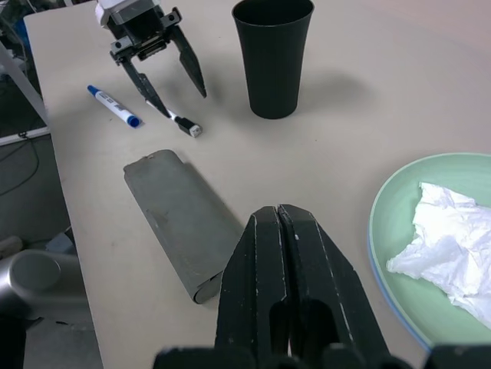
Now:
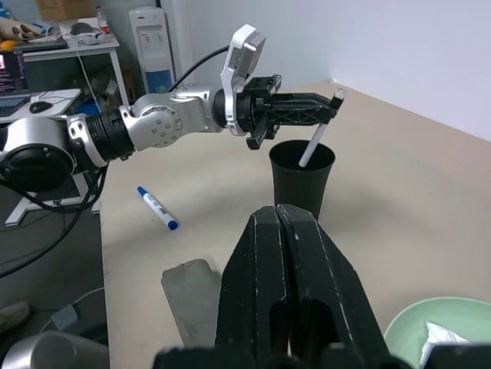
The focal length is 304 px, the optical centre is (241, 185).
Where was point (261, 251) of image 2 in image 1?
on the gripper
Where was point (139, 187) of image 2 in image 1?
[89, 87]
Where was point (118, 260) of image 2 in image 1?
[75, 166]
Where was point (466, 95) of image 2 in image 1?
out of view
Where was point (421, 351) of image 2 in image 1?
[414, 211]
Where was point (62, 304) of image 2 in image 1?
[54, 233]
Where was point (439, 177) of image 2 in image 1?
[433, 39]
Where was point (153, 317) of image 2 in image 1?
[121, 216]
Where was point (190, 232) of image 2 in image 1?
[154, 127]
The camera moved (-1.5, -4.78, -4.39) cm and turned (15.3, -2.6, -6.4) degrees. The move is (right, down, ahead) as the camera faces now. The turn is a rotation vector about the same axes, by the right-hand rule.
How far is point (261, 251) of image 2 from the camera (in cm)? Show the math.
Match in image 1: it moves with the camera, so can't triangulate
Depth ≈ 7.0 cm
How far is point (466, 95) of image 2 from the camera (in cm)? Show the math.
Match in image 1: out of view, so can't triangulate
Depth ≈ 63.9 cm
